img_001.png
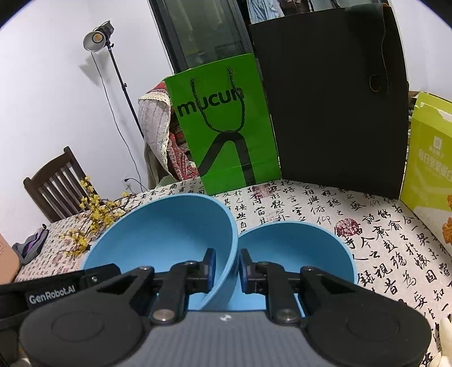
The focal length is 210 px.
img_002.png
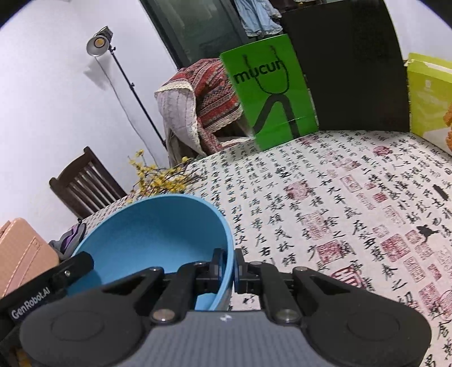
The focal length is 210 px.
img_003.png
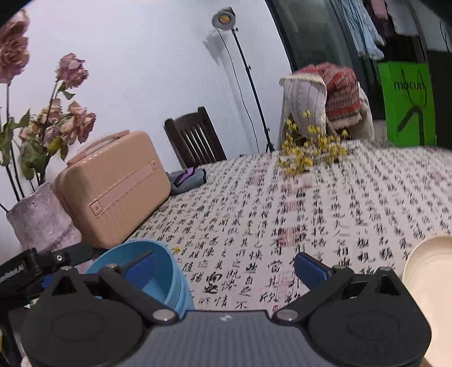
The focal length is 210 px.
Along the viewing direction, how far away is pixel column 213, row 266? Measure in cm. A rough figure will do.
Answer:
35 cm
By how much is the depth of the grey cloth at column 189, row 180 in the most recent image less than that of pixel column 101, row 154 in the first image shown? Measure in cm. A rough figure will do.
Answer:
65 cm
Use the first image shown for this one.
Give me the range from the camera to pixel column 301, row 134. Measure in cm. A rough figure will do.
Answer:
36 cm
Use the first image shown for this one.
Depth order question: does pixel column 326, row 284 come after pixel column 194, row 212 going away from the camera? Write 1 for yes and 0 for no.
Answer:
0
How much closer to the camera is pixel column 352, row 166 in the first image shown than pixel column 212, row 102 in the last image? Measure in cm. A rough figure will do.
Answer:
113 cm
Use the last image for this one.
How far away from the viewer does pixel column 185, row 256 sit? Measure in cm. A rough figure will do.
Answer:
40 cm
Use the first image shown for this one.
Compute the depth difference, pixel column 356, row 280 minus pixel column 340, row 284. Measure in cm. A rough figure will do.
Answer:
9 cm
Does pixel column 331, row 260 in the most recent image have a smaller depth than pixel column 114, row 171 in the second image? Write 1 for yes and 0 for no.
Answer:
1
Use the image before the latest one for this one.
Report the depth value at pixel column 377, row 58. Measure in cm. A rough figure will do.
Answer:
28 cm
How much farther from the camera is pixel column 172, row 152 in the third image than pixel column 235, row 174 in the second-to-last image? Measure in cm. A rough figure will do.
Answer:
48 cm
